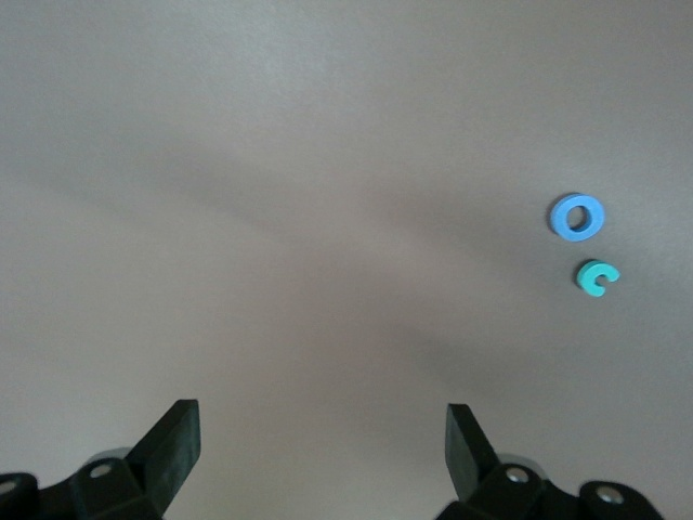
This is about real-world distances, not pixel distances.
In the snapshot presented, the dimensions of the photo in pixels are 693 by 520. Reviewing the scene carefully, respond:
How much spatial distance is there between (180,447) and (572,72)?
0.306 m

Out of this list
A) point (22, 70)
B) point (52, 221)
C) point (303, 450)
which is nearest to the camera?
point (22, 70)

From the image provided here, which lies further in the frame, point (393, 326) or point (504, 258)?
point (393, 326)

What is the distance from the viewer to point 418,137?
11.58 inches

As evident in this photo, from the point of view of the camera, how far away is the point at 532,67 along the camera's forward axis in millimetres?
274

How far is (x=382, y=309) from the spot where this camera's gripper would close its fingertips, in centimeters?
17.7

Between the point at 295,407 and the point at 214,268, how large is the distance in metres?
0.142

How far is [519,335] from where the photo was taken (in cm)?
33.1

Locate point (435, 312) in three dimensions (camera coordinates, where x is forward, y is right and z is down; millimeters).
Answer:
(332, 68, 38)

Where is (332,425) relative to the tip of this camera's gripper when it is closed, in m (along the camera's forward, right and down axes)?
(0.208, -0.005, 0.081)

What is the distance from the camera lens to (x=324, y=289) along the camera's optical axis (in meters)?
0.335

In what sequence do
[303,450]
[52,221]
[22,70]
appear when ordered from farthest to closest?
[303,450] → [52,221] → [22,70]

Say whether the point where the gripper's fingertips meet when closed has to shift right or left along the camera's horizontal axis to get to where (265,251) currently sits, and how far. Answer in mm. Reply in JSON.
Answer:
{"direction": "left", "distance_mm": 56}

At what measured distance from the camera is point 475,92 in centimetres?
28.2

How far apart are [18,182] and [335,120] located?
260mm

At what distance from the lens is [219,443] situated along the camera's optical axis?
15.41 inches

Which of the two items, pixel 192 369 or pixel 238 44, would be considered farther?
pixel 192 369

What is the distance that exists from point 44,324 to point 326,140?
11.82 inches

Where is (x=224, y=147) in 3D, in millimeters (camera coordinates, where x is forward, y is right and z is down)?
(309, -93, -86)

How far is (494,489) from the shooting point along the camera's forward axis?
0.326 feet

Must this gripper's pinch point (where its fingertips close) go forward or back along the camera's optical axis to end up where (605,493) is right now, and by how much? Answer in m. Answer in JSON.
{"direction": "back", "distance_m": 0.069}

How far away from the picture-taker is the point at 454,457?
13.8cm

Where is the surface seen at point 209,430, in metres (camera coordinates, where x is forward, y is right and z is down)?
(0.388, -0.130, 0.154)

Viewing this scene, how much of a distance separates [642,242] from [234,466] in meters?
0.395

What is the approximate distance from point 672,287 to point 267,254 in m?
0.306

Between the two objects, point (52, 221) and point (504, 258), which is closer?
point (504, 258)

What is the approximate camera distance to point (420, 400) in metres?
0.356
